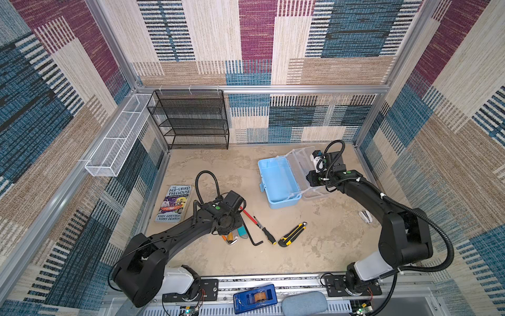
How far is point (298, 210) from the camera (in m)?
0.957
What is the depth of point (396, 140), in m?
0.935
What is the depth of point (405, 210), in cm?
47.8
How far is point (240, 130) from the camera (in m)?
1.198
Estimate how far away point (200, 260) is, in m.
0.820
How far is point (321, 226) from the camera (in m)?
0.906
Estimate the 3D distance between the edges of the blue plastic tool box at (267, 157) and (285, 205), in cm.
28.9
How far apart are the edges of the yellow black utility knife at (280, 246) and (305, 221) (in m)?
0.164
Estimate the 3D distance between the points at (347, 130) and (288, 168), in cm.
48.0
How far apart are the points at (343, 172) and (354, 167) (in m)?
0.537
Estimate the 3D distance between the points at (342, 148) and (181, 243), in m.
0.602
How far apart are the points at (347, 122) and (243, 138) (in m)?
0.623
